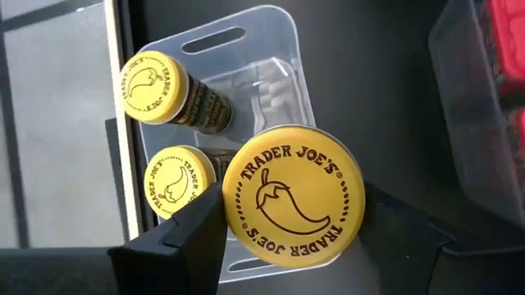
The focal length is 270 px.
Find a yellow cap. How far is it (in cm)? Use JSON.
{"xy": [294, 187], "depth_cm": 8.2}
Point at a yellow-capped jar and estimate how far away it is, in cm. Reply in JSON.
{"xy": [166, 97], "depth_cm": 17.5}
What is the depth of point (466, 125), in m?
0.23
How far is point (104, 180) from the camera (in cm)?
30.8
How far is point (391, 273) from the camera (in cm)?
7.6
